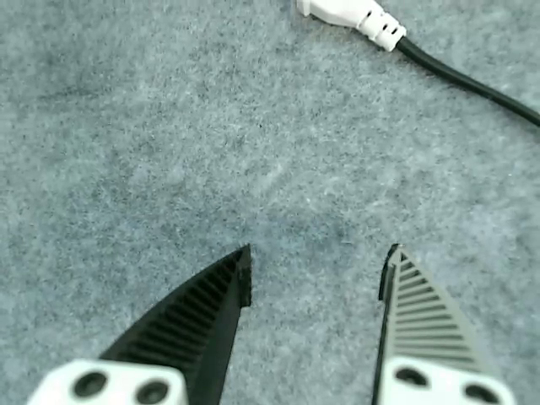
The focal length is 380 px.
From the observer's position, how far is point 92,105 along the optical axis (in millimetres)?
159

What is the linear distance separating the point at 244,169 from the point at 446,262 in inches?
3.18

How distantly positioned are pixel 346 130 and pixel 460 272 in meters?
0.06

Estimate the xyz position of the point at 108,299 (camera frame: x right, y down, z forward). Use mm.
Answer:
(-65, 40, 155)

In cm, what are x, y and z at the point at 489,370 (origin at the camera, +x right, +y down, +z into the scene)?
(4.4, 3.4, 7.6)

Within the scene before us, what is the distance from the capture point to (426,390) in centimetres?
7.0

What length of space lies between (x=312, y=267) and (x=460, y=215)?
0.06 metres

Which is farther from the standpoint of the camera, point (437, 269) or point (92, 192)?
point (92, 192)

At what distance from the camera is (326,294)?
0.14 meters

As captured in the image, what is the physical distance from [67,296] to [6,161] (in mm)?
64

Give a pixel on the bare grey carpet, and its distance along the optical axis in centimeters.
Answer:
(169, 126), 15.3 centimeters

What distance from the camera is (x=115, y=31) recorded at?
0.16 meters

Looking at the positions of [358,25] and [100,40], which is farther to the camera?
[100,40]

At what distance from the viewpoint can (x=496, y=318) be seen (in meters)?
0.13

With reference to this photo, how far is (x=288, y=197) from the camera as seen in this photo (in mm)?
144

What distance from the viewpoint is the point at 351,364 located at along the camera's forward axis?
0.456ft

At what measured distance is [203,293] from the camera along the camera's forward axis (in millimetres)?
105

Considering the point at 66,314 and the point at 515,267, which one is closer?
the point at 515,267
